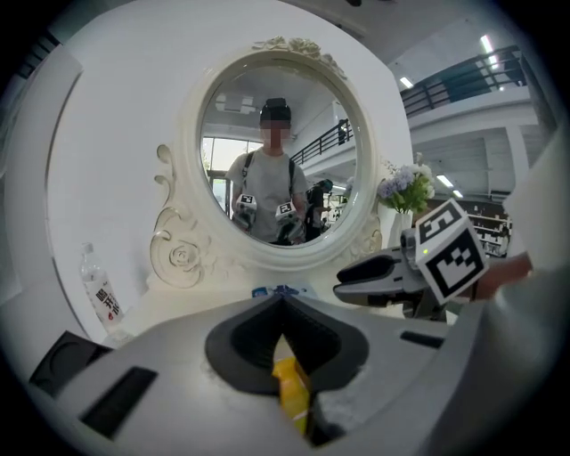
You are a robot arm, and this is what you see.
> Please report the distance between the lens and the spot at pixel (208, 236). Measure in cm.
25.4
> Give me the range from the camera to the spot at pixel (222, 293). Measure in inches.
10.8
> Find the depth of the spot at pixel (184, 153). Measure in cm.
20.2
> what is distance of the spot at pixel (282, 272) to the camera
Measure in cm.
32.2
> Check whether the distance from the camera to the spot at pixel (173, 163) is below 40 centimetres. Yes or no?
yes
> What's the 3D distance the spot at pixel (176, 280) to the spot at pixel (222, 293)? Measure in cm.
10.6
